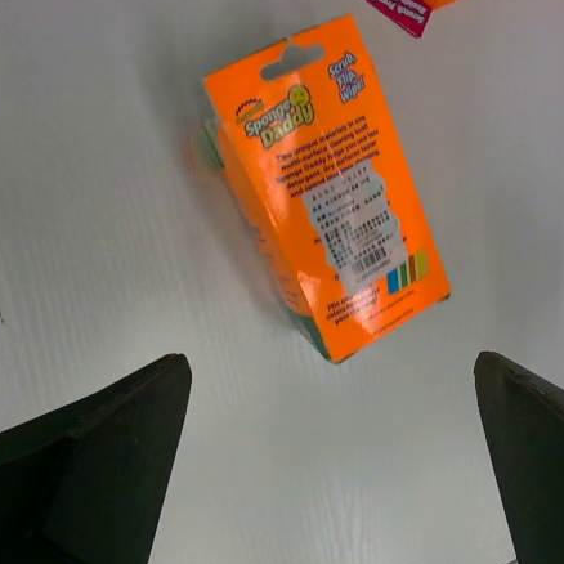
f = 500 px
At its longest, the orange pack at column 316, row 171 measures roughly 12.8 centimeters.
The depth of the orange pack at column 316, row 171 is 20.0 centimeters.
A grasp on the orange pack at column 316, row 171 requires a jaw opening of about 7.2 centimeters.
